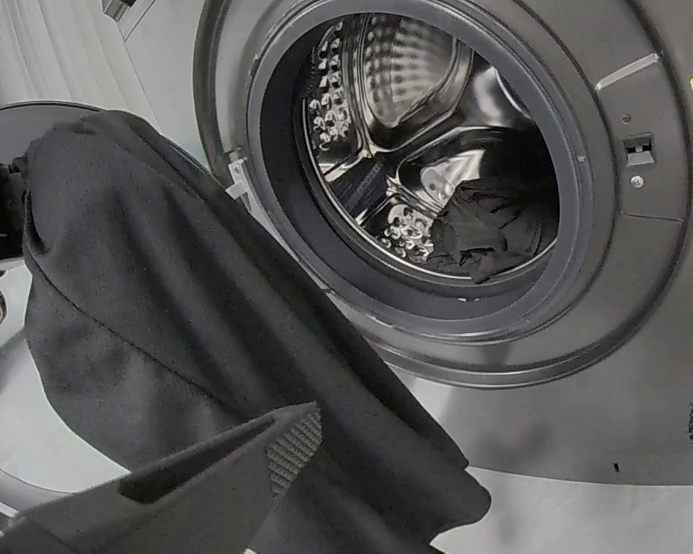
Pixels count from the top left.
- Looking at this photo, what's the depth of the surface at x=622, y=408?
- About 32.1 centimeters.
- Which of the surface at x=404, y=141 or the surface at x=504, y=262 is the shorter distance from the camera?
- The surface at x=504, y=262.
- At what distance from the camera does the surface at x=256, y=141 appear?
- About 38.1 centimeters.
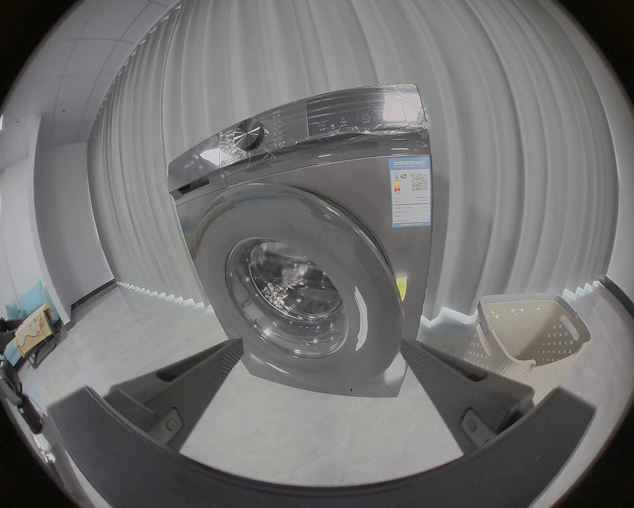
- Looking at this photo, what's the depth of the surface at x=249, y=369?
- About 59.7 centimeters.
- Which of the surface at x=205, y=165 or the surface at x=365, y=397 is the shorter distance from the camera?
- The surface at x=205, y=165.
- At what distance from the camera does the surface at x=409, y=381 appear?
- About 50.8 centimeters.
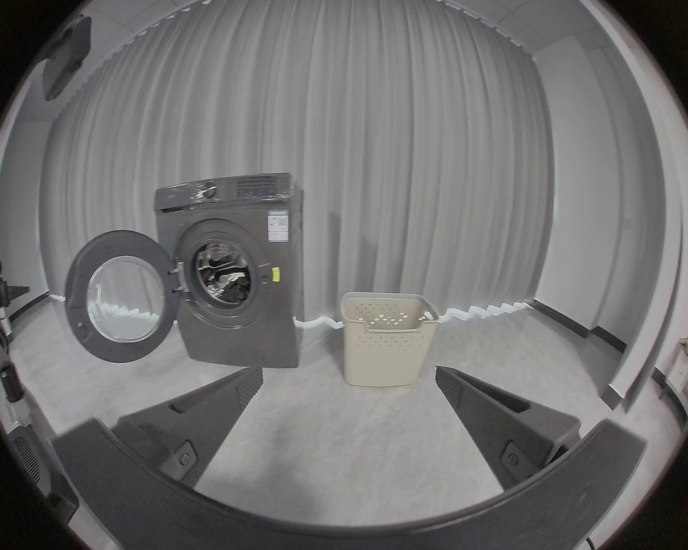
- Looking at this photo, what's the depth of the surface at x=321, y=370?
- About 83.0 centimeters.
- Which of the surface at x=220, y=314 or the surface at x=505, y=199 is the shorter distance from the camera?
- The surface at x=220, y=314.
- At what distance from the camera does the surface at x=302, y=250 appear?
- About 104.8 centimeters.
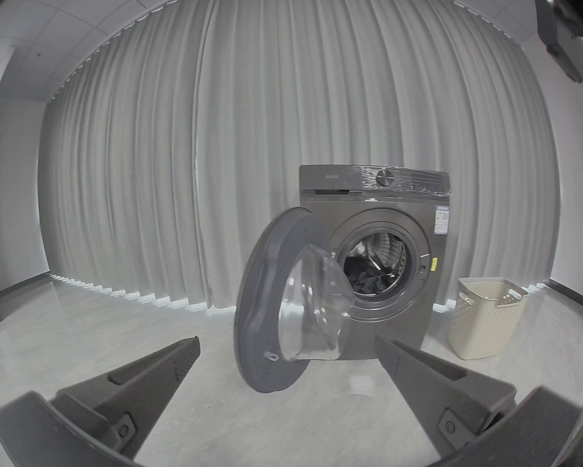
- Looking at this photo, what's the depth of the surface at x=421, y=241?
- About 63.0 centimeters.
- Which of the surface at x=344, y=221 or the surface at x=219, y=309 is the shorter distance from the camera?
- The surface at x=344, y=221.
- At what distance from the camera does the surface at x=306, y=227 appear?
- About 40.3 centimeters.
